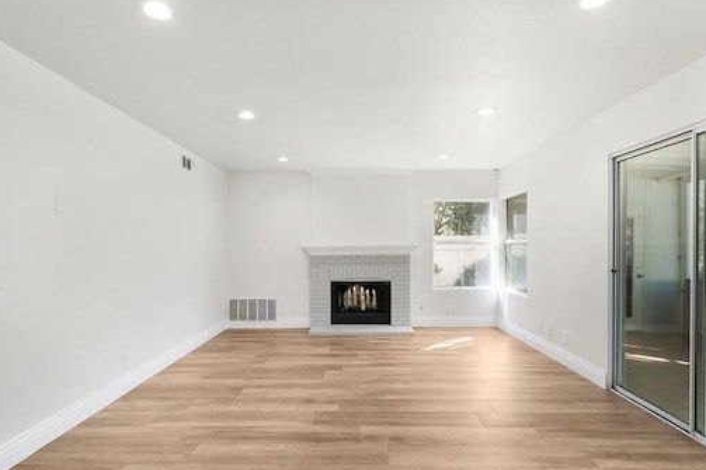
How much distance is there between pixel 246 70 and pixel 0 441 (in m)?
2.56

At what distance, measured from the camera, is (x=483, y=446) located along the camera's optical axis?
2.41 meters

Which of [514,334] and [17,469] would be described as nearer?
[17,469]

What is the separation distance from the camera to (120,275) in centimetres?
317

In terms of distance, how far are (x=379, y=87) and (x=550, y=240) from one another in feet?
8.87

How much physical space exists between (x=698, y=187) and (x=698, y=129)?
0.36 meters

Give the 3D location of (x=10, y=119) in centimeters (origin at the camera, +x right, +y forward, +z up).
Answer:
(-193, 219, 65)

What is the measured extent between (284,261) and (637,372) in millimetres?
4403

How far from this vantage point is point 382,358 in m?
4.41

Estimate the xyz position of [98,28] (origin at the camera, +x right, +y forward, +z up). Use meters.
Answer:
(-1.32, 2.07, 1.07)

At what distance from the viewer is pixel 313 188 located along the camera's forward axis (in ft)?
20.0

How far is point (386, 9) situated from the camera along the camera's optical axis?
196 cm

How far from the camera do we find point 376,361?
4.30m

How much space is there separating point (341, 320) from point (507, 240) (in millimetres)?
2713

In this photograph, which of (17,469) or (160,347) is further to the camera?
(160,347)

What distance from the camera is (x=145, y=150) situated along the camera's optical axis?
3650mm

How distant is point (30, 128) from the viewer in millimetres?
2332

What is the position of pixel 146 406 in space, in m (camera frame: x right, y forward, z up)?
(-1.61, 2.95, -1.34)

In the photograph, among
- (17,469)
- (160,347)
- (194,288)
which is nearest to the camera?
(17,469)

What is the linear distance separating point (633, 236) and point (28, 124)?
4.34 metres

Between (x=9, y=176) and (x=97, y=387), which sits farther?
(x=97, y=387)

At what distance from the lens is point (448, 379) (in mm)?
3671

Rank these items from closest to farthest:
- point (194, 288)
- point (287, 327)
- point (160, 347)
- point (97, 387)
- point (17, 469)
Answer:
point (17, 469) → point (97, 387) → point (160, 347) → point (194, 288) → point (287, 327)
